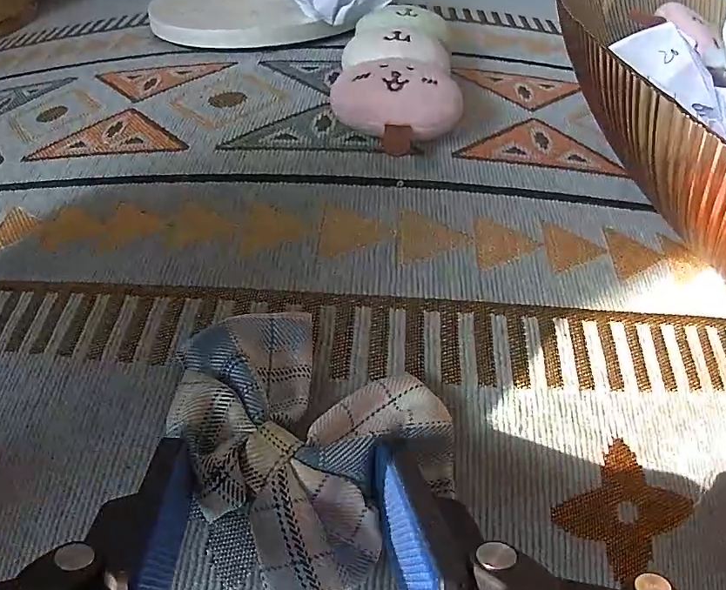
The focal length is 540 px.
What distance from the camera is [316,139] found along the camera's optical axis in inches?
8.75

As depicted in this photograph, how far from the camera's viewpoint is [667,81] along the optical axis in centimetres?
15.6

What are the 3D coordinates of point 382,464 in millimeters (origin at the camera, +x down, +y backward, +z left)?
(36, -110, -5)

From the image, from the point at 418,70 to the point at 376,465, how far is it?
16.3cm

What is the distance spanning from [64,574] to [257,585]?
0.056m

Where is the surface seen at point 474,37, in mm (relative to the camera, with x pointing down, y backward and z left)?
(-162, -309, -76)

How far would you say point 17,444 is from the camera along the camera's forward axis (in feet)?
0.411

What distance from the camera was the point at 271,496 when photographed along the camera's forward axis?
0.355 feet

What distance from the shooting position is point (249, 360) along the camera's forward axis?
0.417 ft

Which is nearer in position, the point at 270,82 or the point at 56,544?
the point at 56,544

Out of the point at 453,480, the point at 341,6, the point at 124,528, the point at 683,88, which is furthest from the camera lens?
the point at 341,6

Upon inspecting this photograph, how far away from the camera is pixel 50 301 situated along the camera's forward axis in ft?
0.524

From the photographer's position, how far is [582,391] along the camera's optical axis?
5.79 inches

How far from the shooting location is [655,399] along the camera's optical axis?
0.146 metres

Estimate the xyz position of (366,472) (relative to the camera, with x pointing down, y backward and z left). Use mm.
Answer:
(39, -114, -2)

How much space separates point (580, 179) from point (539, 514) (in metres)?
0.146

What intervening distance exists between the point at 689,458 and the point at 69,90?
0.339m

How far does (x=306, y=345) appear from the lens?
0.456 feet

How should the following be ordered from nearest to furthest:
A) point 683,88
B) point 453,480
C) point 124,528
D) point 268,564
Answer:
point 124,528, point 268,564, point 453,480, point 683,88

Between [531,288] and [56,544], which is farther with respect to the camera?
[531,288]

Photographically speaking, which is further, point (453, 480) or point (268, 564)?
point (453, 480)

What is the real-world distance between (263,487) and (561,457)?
7.9cm

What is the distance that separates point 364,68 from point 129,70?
6.06 inches
